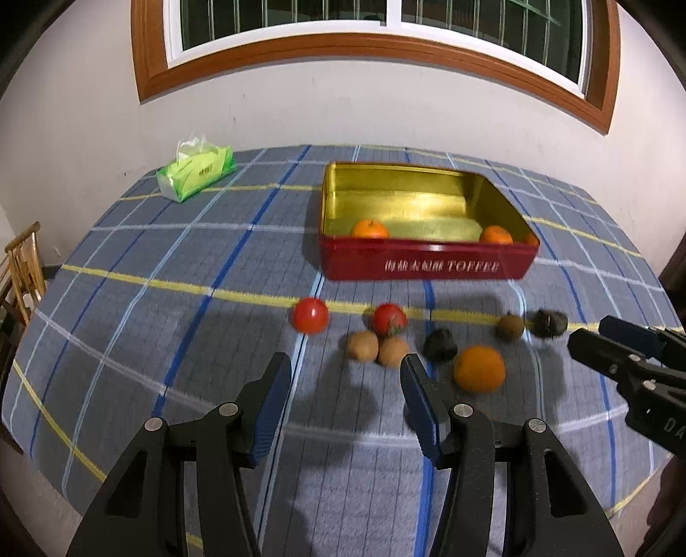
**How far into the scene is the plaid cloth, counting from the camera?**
about 22.5 cm

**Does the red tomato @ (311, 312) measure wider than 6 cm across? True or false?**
false

